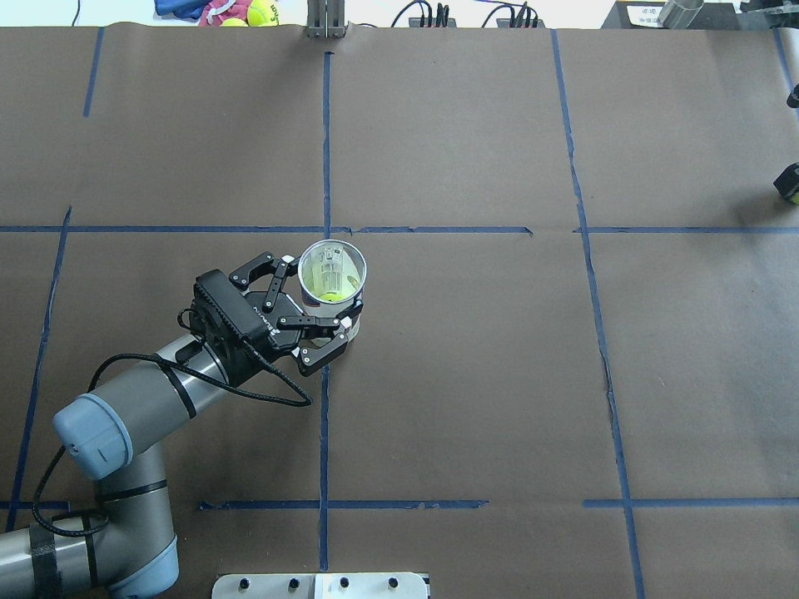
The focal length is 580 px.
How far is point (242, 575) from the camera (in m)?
0.718
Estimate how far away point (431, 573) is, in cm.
73.0
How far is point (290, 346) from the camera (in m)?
0.615
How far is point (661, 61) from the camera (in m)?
1.021
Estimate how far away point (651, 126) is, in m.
0.971
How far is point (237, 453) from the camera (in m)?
0.778
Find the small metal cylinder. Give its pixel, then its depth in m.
(677, 13), 1.072 m
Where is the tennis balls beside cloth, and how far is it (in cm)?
(260, 12), 111.3 cm
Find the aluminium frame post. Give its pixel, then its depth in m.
(325, 18), 0.992 m
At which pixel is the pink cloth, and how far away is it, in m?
(217, 12), 1.158 m
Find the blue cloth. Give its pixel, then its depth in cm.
(185, 11), 117.7 cm
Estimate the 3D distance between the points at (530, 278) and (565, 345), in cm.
11.1
